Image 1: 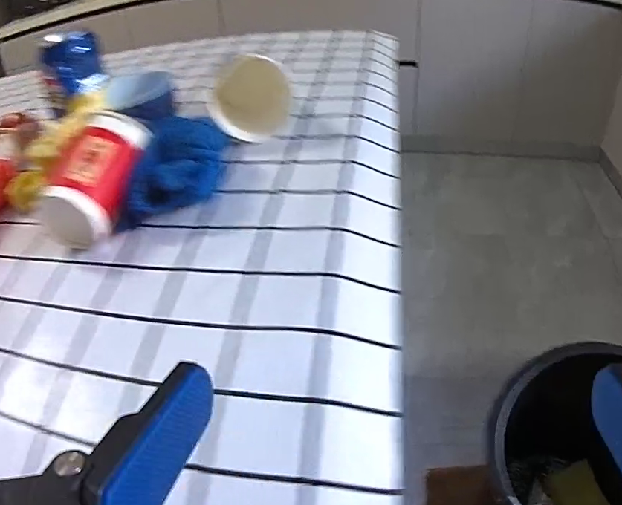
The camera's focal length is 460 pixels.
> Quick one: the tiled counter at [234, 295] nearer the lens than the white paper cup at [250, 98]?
Yes
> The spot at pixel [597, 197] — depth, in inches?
62.4 inches from the camera.
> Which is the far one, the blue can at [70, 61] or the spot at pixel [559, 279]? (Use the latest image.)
Looks like the spot at pixel [559, 279].
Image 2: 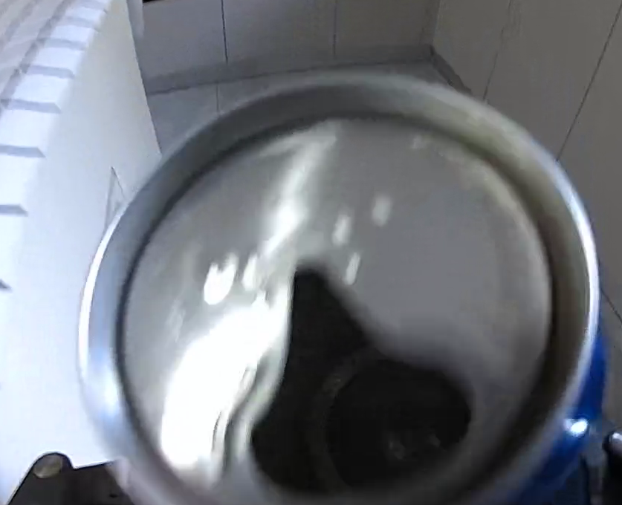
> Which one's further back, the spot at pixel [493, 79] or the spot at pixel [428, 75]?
It would be the spot at pixel [428, 75].
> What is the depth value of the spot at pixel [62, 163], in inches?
Depth: 8.9 inches.
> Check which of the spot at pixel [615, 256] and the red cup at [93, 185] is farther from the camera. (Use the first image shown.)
Probably the spot at pixel [615, 256].
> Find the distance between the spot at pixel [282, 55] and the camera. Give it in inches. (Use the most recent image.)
67.5 inches.
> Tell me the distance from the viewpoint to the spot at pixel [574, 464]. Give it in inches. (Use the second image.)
Estimated at 2.8 inches.
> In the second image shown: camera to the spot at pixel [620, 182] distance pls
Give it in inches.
Looks like 36.8 inches.
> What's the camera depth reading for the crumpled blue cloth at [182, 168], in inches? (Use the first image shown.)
About 11.4 inches.
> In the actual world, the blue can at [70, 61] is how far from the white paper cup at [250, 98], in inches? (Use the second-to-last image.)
Somewhere around 7.0 inches.
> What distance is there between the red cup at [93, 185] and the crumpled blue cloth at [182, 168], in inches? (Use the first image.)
Close to 2.4 inches.
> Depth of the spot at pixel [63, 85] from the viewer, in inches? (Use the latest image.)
It's 9.0 inches away.
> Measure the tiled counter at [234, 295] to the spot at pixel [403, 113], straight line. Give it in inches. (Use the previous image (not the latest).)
Somewhere around 67.3 inches.
